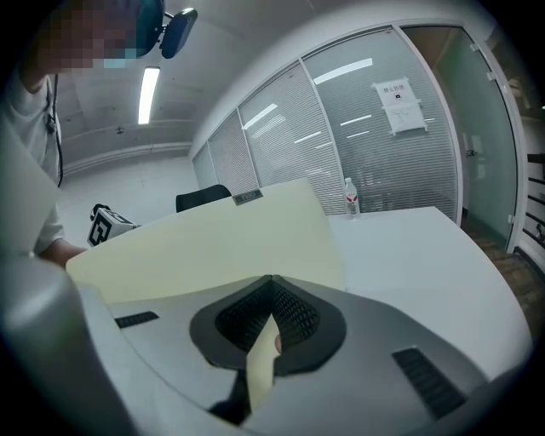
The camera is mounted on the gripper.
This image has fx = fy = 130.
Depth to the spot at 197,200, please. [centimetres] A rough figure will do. roughly 70 centimetres
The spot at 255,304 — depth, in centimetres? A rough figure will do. roughly 8 centimetres
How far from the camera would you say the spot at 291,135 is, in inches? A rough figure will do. roughly 49 inches
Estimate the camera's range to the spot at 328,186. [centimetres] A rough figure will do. roughly 120 centimetres
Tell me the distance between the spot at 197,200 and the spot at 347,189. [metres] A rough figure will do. roughly 0.83 metres
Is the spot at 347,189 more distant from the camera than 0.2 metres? yes
